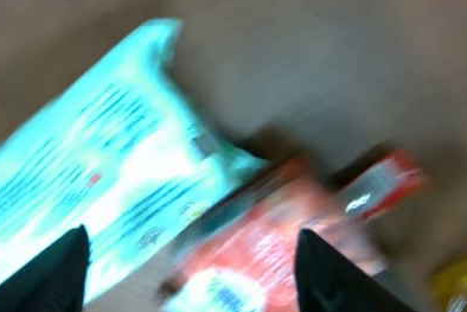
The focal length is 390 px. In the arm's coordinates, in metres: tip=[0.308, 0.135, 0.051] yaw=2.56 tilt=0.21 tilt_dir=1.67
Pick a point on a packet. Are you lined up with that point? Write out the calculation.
Packet: pixel (115, 165)
Where the gripper would land: (171, 117)
Gap right in the picture ≈ -0.022 m
Gap up in the picture ≈ -0.019 m
Picture right, in the arm's axes = (cos(yaw), sin(yaw)) = (cos(2.56), sin(2.56)) = (-0.836, 0.549)
Picture up, in the arm's axes = (-sin(yaw), cos(yaw)) = (-0.549, -0.836)
Move = gap right × picture right + gap up × picture up = -0.022 × (-0.836, 0.549) + (-0.019) × (-0.549, -0.836) = (0.029, 0.004) m
Goal = tip + move = (0.308, 0.135) + (0.029, 0.004) = (0.337, 0.139) m
Distance to move = √(0.029² + 0.004²) = 0.029 m
Lined up (within 0.02 m)? 0.029 ≥ 0.02, so no
